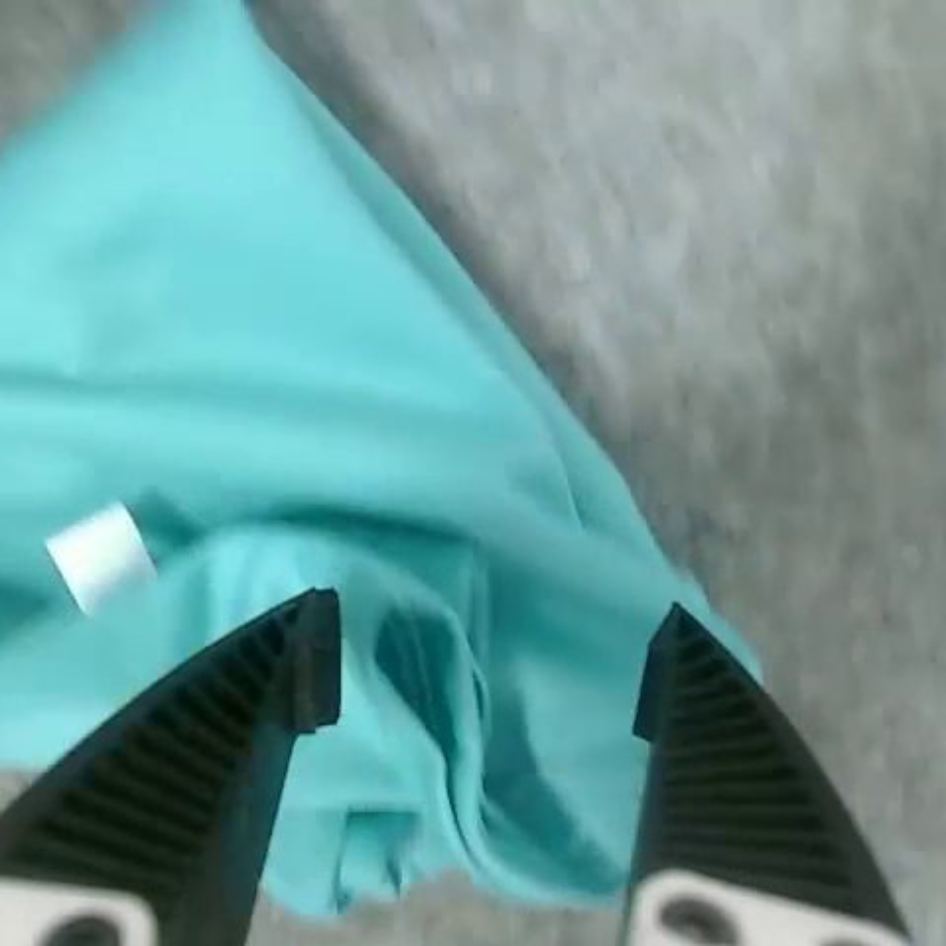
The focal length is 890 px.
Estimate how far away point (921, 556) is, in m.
0.19
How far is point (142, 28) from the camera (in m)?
0.14
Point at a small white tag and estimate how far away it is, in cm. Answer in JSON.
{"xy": [99, 558], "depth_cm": 15.9}
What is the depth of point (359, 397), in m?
0.15
